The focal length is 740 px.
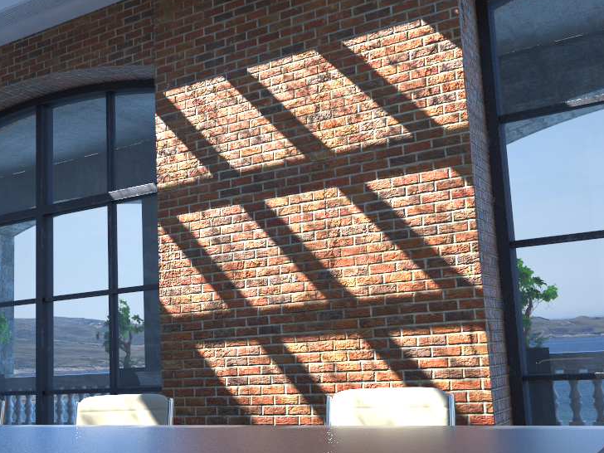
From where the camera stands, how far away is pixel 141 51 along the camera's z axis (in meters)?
5.88

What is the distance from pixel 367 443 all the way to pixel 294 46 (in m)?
3.52

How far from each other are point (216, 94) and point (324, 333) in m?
1.94

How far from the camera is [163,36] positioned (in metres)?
5.73

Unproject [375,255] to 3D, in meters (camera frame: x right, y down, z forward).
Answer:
(0.46, 0.18, 4.59)

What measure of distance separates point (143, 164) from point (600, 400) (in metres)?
4.05

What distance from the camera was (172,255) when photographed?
17.8 ft

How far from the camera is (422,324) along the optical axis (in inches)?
172

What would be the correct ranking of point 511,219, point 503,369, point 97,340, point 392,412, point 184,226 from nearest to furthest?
point 392,412, point 503,369, point 511,219, point 184,226, point 97,340

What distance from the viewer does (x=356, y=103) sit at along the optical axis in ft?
15.7

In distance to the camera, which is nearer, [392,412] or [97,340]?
[392,412]

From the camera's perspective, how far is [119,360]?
6.21 m

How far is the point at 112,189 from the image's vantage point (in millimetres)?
6471

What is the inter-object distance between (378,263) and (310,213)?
1.98 ft

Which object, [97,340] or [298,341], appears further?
[97,340]

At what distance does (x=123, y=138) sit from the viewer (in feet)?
21.3

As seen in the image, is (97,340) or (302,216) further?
(97,340)

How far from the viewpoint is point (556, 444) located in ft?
6.22

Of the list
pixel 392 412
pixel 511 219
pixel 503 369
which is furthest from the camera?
pixel 511 219

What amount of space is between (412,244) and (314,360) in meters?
0.99

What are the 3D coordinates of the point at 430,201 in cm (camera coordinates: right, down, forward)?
(78, -15, 445)

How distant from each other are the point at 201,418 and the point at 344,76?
254 cm

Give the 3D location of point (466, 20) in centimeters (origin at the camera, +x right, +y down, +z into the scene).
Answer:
(104, -129, 465)
